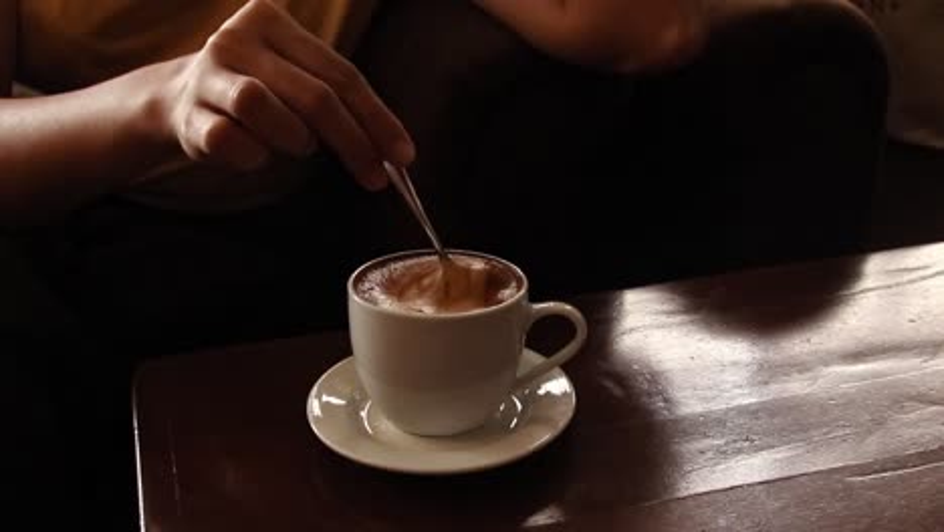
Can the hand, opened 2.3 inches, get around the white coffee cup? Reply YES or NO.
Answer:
NO
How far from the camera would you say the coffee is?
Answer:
about 35.9 inches
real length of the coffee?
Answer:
about 3.5 inches
